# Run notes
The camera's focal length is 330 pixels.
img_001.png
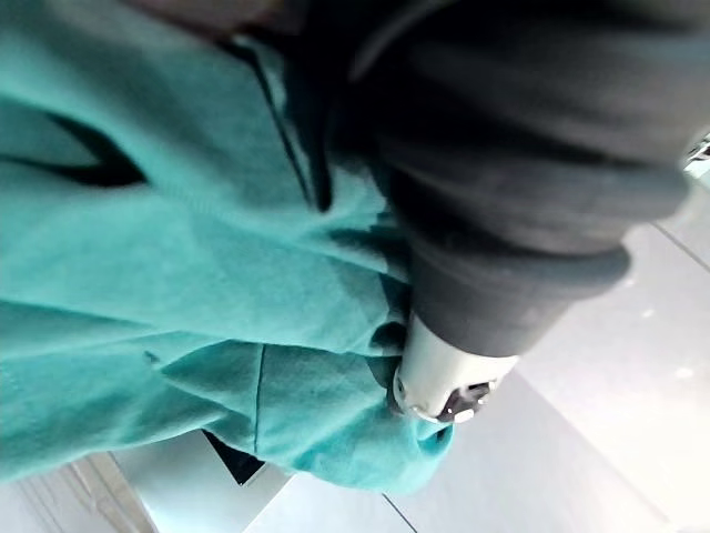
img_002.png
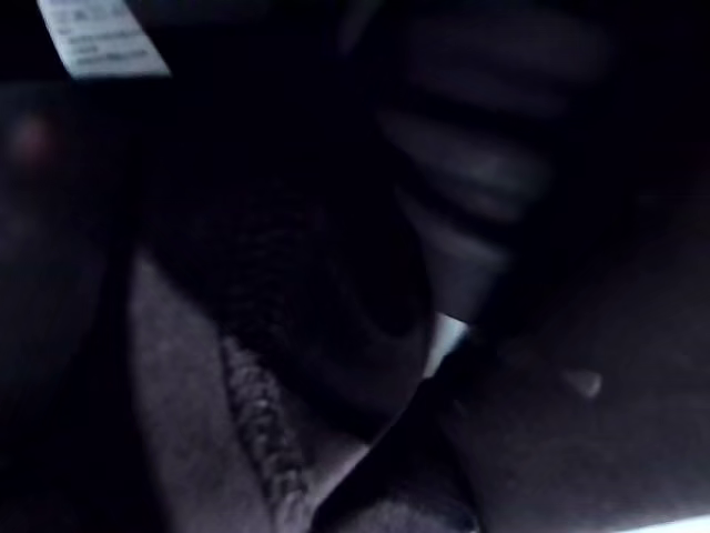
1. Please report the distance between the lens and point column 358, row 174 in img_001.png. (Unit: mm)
81 mm
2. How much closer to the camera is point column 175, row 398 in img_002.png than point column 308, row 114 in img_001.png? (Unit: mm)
30 mm
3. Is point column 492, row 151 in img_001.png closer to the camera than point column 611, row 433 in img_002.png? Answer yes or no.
yes
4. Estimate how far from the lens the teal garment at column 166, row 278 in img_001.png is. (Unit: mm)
77 mm
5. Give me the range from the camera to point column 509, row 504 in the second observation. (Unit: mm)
76 mm
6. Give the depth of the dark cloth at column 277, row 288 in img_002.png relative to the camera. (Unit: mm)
57 mm
